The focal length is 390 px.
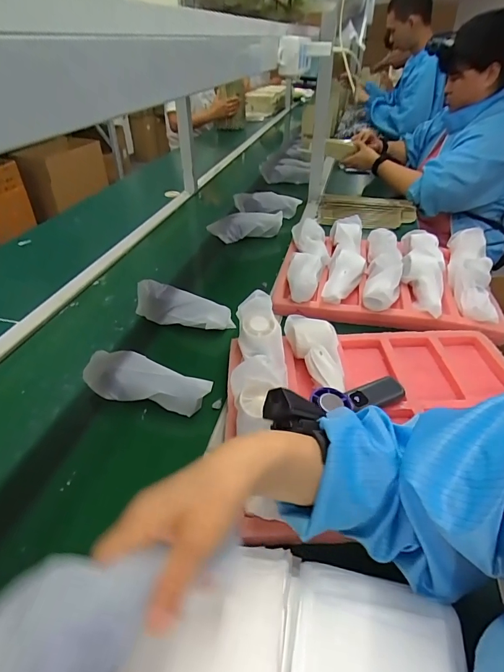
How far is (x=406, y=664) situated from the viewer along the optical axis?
314mm

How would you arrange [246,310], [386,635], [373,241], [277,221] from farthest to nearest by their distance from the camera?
1. [277,221]
2. [373,241]
3. [246,310]
4. [386,635]

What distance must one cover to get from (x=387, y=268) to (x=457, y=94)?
2.407 ft

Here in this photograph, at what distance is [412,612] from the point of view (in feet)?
1.099

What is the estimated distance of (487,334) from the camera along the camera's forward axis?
2.265 ft

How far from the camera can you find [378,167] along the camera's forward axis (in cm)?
122.3

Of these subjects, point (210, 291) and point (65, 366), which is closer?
point (65, 366)

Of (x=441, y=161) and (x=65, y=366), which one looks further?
(x=441, y=161)

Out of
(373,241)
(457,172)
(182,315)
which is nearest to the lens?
(182,315)

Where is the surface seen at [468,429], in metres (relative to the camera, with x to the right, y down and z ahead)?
(0.163, 0.071, 0.297)

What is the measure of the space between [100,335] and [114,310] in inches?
2.71

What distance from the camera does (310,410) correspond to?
0.375 metres

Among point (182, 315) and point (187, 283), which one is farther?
point (187, 283)

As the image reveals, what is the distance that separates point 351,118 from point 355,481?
2.038m

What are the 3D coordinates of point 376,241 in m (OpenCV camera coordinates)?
(0.271, -0.206, 0.858)

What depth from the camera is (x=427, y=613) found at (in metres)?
0.336

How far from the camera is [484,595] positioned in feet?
1.141

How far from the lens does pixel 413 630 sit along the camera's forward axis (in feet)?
1.066

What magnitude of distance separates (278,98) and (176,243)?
65.64 inches

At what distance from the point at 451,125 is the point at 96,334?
1.208 m

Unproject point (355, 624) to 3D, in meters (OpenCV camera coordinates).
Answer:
(0.087, 0.245, 0.334)

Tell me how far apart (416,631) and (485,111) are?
4.186 ft

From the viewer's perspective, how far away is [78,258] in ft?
3.705
